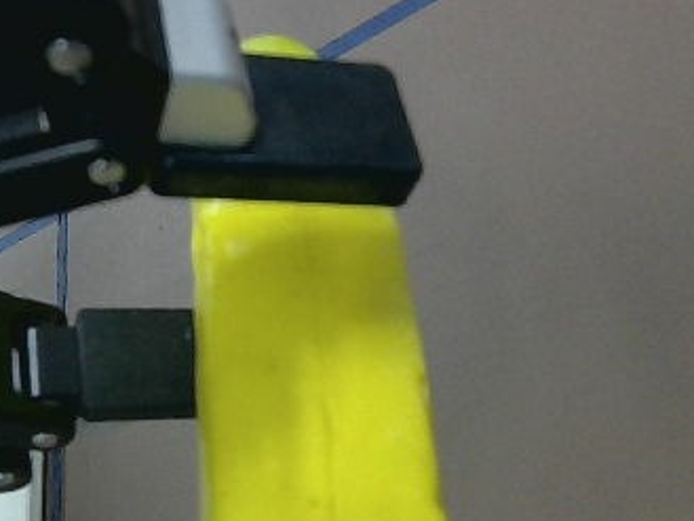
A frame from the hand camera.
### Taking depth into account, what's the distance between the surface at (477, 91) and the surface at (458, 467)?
14.8 centimetres

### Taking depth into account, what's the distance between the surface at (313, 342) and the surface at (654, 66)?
24.8 centimetres

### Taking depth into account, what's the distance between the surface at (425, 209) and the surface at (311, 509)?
27.7 centimetres

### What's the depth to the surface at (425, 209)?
40.2 centimetres

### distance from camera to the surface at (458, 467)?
36.1 centimetres

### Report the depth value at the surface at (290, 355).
14.4 centimetres

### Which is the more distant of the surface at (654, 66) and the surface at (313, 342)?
The surface at (654, 66)

